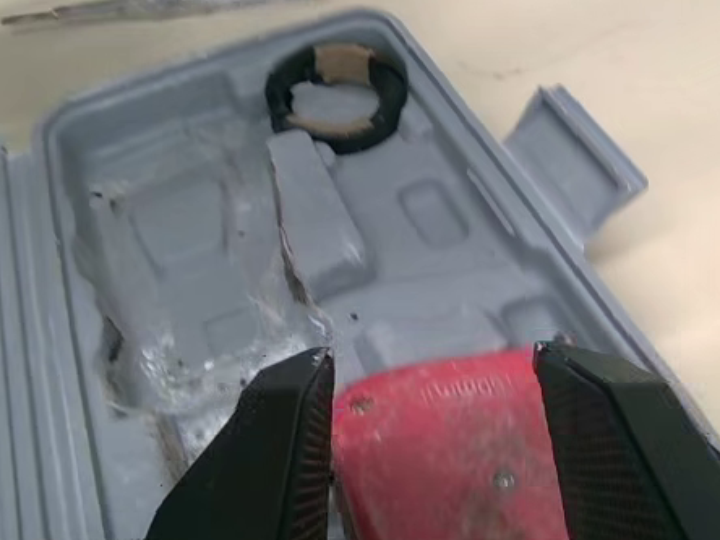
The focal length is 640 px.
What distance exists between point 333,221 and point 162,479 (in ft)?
0.259

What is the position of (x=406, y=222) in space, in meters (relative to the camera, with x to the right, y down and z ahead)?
(0.013, -0.013, 0.181)

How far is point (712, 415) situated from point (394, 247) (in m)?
0.089

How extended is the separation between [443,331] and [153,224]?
96 mm

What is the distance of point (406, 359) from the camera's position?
0.500 feet

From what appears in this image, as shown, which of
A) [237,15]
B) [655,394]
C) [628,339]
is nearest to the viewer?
[655,394]

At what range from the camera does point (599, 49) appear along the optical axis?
0.229 meters

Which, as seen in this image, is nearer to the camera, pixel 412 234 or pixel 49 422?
pixel 49 422

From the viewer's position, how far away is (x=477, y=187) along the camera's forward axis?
0.181 meters

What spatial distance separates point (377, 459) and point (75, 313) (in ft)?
0.322

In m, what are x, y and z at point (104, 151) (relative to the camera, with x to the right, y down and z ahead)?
(-0.085, -0.039, 0.215)

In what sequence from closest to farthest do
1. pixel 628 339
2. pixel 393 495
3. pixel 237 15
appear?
1. pixel 393 495
2. pixel 628 339
3. pixel 237 15

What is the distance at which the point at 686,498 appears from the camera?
0.059 meters

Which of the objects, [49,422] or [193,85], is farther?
[193,85]

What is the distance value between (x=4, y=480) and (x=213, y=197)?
97mm

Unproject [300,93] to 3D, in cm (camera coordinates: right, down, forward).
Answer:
(-2.0, -5.9, 21.9)

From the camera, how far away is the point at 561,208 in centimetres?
16.6

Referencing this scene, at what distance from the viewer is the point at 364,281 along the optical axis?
169mm

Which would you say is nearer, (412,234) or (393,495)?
(393,495)

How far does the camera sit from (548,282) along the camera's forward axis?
160 mm

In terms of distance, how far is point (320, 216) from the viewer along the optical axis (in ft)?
0.583

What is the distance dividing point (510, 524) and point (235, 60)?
17.2 cm

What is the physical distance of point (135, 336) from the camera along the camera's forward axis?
0.170 metres
